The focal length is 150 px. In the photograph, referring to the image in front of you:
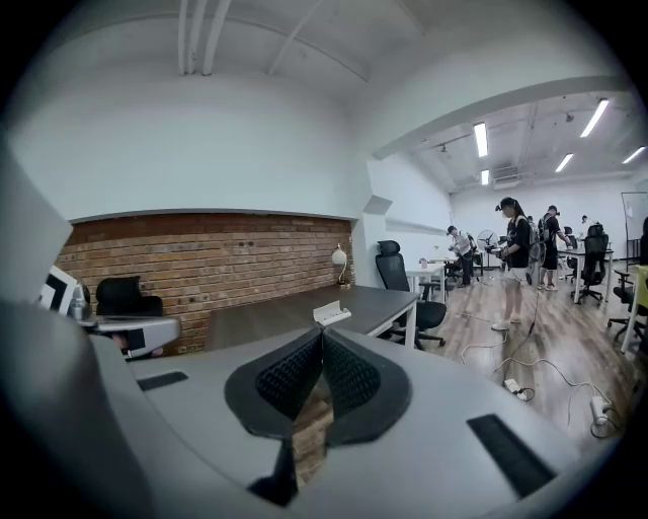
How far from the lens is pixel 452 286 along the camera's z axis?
3.234 m

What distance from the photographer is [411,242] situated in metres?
2.598

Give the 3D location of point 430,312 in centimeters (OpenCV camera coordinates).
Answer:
(96.4, 51.1, 120.7)

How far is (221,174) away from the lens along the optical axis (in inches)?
32.27

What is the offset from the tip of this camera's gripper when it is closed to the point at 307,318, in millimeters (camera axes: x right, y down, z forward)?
(-91, 258, 632)

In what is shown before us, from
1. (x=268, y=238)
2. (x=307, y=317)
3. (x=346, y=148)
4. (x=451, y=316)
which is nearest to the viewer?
(x=307, y=317)

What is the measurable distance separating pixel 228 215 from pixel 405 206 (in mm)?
2478

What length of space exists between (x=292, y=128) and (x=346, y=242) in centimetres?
125.6

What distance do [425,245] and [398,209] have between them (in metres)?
1.504

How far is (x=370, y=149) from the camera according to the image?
1.430 meters

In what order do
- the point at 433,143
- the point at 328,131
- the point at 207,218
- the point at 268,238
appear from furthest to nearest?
the point at 433,143
the point at 328,131
the point at 268,238
the point at 207,218

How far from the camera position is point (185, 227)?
2.602 feet

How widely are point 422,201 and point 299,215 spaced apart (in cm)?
287.3

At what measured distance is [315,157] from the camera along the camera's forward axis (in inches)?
49.90

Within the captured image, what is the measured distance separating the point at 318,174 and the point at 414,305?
131.6 centimetres

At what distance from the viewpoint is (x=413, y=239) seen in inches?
104.63

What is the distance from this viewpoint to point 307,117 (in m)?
1.226

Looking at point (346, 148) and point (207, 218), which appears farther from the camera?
point (346, 148)

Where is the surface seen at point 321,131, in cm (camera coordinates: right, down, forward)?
(-5.4, -131.6, 132.3)

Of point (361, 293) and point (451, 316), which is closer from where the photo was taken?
point (361, 293)

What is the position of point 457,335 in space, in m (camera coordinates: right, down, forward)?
(1.572, 0.934, 1.387)

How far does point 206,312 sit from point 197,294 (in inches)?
5.37

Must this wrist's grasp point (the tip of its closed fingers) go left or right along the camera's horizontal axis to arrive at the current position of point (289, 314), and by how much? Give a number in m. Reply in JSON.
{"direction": "left", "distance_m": 0.203}

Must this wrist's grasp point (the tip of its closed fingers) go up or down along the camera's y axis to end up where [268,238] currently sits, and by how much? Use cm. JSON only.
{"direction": "up", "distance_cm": 20.1}

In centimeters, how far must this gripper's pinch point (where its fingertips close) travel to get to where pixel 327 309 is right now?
68.5

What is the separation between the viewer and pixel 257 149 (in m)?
0.959
